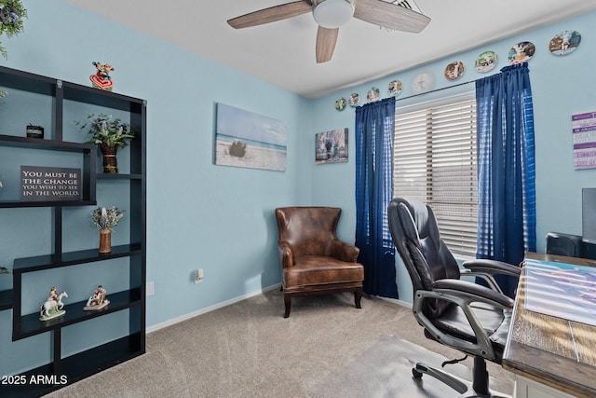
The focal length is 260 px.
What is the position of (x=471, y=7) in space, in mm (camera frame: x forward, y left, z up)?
(1841, -1209, 1329)

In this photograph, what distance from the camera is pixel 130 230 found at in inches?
82.5

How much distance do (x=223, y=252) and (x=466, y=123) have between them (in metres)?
2.69

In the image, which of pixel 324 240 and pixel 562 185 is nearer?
pixel 562 185

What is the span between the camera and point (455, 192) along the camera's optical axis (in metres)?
2.55

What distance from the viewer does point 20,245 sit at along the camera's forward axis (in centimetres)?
166

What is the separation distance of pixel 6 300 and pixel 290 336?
1.78 m

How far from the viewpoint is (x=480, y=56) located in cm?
233

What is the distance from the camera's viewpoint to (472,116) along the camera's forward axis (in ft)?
8.02

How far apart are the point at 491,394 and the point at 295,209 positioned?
2.29m

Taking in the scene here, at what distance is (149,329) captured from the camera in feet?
7.28

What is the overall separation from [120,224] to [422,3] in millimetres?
2715

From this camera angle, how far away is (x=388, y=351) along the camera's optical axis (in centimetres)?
195

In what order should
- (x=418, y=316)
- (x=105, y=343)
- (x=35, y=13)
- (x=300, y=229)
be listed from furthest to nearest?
1. (x=300, y=229)
2. (x=105, y=343)
3. (x=35, y=13)
4. (x=418, y=316)

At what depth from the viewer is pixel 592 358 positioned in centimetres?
63

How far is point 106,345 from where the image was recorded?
199 centimetres

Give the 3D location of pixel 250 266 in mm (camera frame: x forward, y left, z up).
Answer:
(3006, 545, -762)

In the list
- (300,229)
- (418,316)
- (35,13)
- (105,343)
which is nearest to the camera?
(418,316)

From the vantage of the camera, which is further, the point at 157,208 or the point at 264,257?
the point at 264,257

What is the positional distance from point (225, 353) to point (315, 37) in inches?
102

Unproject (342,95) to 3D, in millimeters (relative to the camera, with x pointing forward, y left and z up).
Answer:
(3346, -560, 1308)

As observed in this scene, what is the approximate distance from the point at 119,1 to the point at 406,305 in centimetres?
355
